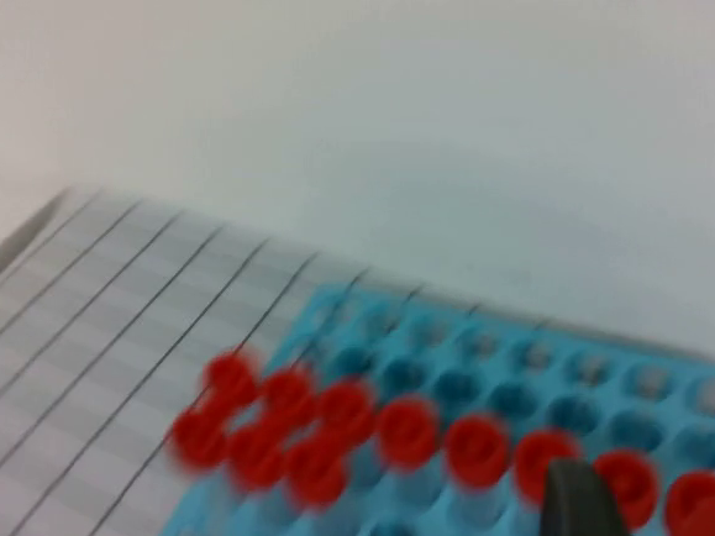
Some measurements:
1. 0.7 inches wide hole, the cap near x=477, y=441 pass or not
No
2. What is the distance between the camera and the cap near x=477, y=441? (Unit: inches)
It's about 14.2 inches away.
